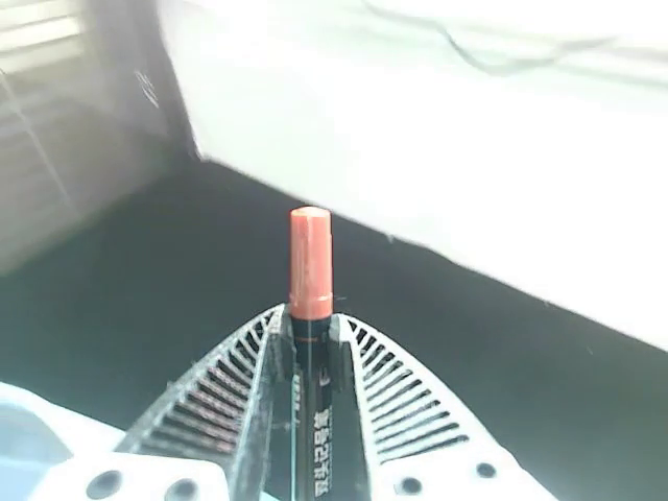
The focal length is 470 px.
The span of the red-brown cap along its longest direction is 1.2 inches.
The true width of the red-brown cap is 0.4 inches.
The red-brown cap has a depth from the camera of 5.0 inches.
